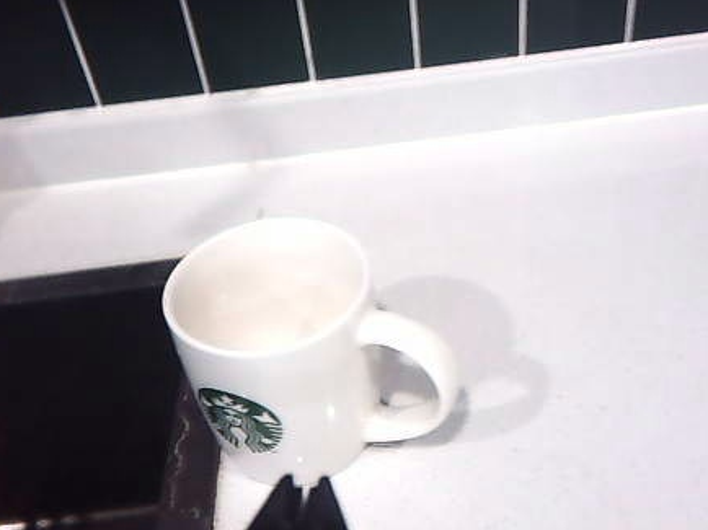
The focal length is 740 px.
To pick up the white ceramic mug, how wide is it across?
3.3 inches
